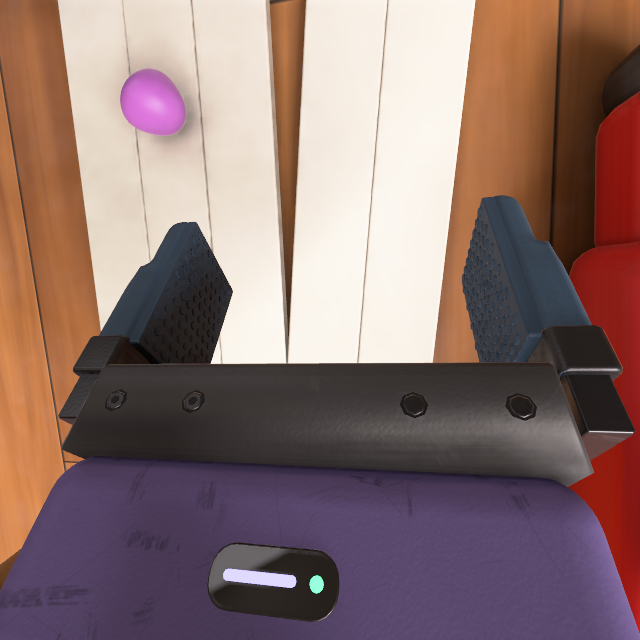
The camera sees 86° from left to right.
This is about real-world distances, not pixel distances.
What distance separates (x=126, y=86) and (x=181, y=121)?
0.033 m

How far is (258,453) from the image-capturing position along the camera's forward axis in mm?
61

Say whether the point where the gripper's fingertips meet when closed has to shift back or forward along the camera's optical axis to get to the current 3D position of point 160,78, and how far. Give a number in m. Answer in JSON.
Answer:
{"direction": "forward", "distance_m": 0.078}

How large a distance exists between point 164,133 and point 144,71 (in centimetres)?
3.3

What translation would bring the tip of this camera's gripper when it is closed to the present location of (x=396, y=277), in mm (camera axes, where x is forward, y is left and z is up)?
(96, -44, 2)

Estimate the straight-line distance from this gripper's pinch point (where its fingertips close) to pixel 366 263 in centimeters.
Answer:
10.2

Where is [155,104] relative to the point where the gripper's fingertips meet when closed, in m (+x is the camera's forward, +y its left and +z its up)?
(0.077, 0.104, 0.104)

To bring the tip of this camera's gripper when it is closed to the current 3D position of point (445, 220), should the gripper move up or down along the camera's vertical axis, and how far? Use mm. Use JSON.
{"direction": "up", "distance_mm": 37}

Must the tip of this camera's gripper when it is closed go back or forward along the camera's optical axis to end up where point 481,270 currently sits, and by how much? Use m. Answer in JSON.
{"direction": "back", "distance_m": 0.021}

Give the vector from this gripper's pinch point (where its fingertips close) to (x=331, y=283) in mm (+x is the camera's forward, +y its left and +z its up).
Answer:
(104, -2, -1)

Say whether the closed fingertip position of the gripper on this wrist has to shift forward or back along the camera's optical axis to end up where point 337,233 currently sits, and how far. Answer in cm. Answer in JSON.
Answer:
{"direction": "forward", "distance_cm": 9.8}

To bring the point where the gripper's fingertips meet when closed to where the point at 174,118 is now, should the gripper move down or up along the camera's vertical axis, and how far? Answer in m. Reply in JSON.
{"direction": "up", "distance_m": 0.101}

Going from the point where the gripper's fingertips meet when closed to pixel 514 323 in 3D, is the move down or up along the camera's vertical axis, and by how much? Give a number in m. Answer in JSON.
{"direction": "down", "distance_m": 0.026}

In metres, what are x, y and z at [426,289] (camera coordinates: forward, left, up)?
(0.222, -0.069, 0.020)

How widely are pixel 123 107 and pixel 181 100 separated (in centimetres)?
3.4

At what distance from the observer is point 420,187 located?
0.703 feet

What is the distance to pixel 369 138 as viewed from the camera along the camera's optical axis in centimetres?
21.5

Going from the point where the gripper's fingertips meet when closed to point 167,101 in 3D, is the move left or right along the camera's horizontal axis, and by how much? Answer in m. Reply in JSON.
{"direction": "left", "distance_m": 0.098}

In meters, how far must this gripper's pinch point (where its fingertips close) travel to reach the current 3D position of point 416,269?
0.109

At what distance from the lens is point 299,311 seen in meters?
0.239
